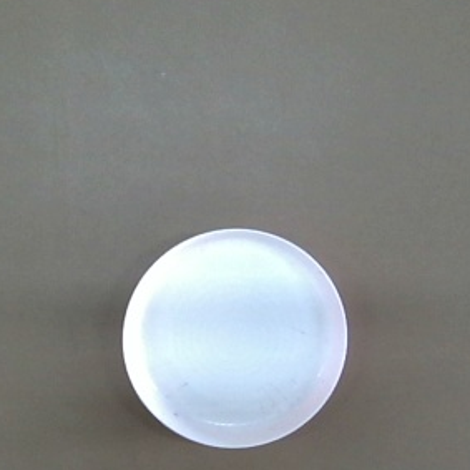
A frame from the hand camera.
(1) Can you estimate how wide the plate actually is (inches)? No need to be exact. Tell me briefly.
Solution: It's about 7 in across.
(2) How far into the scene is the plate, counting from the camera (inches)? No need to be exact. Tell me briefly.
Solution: Roughly 21 in from the viewpoint.
